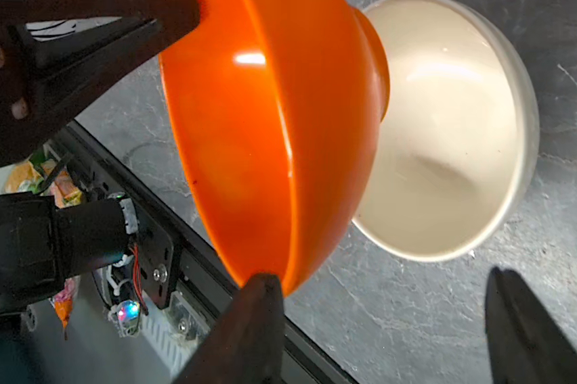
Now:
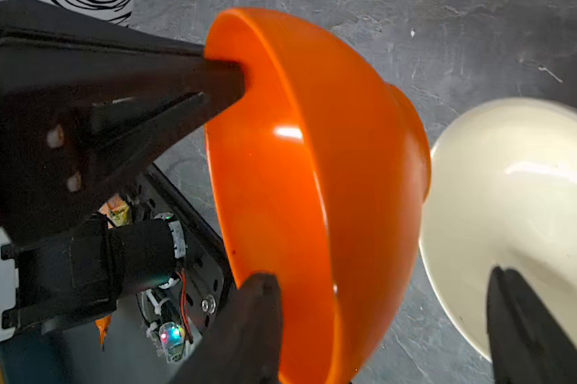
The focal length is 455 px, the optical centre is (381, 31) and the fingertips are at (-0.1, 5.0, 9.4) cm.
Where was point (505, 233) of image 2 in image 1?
[411, 142]
